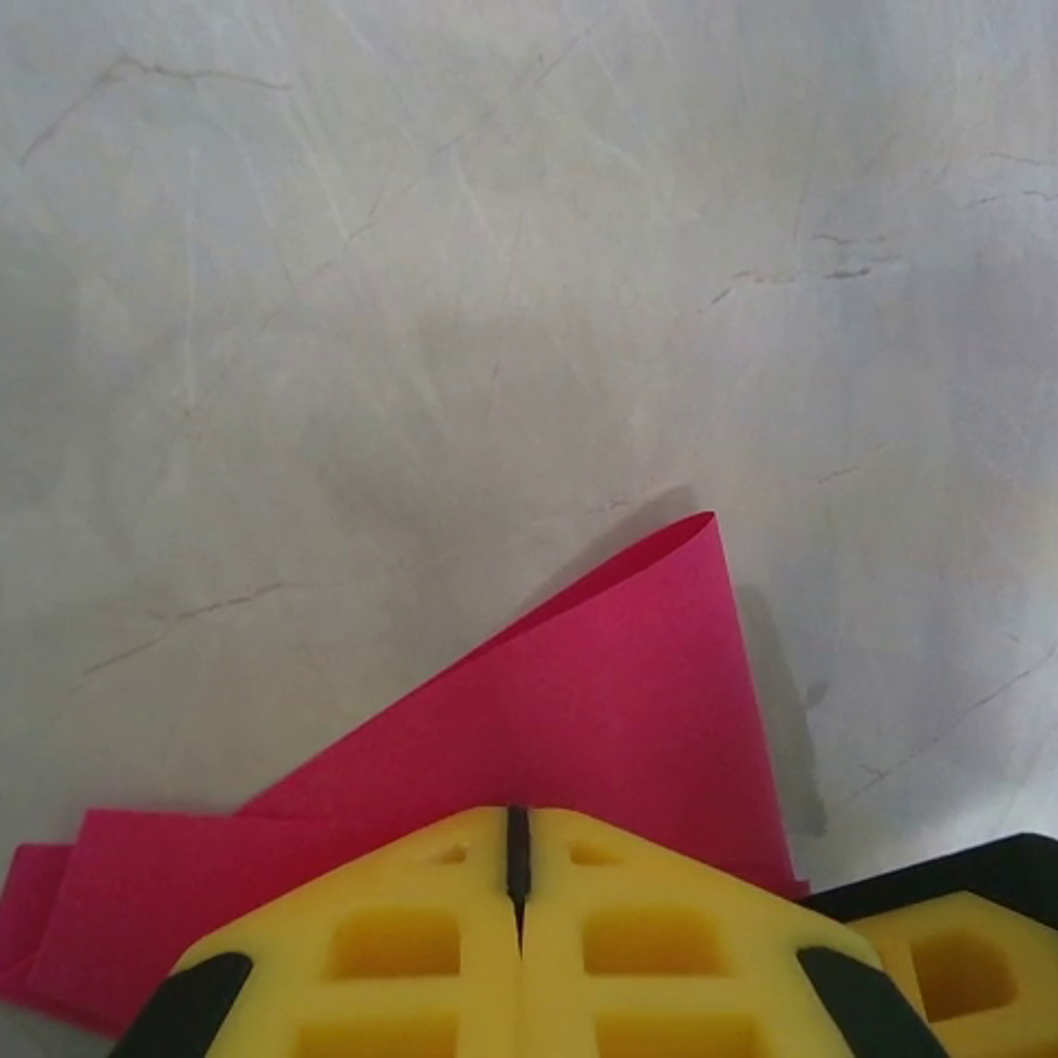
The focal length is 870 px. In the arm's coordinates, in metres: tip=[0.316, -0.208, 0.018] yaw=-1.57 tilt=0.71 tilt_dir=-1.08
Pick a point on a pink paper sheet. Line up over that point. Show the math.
Pink paper sheet: at (609, 710)
Where the gripper would land: (502, 848)
Error right in the picture ≈ 0.014 m
Error up in the picture ≈ 0.013 m
Picture right, in the arm's axes = (cos(yaw), sin(yaw)) = (cos(-1.57), sin(-1.57)) = (0.001, -1.000)
Picture up, in the arm's axes = (-sin(yaw), cos(yaw)) = (1.000, 0.001)
Move = error right × picture right + error up × picture up = 0.014 × (0.001, -1.000) + 0.013 × (1.000, 0.001) = (0.013, -0.014) m
Target = tip + move = (0.316, -0.208) + (0.013, -0.014) = (0.329, -0.222) m
Length of the move = √(0.013² + (-0.014)²) = 0.019 m
Lined up to begin with (within 0.02 m)? 0.019 < 0.02, so yes
